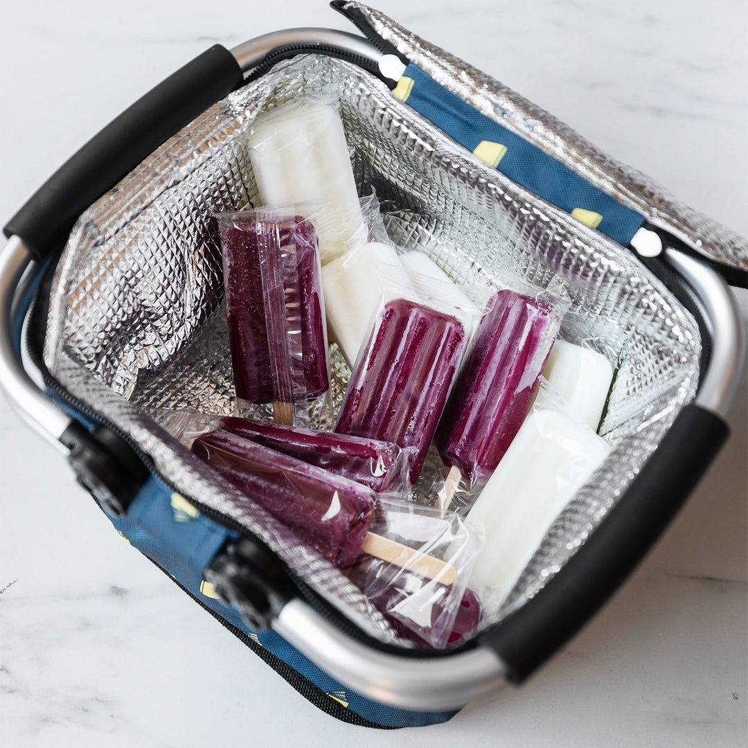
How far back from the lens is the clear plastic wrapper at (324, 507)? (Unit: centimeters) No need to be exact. 52 cm
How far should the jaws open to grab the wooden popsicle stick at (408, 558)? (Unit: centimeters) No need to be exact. 1 cm
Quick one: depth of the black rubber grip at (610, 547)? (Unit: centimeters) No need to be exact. 45 cm
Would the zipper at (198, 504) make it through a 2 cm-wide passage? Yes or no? no
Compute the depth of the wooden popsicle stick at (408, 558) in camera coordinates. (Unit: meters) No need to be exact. 0.53 m
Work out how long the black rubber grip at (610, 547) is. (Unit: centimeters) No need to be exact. 14 cm
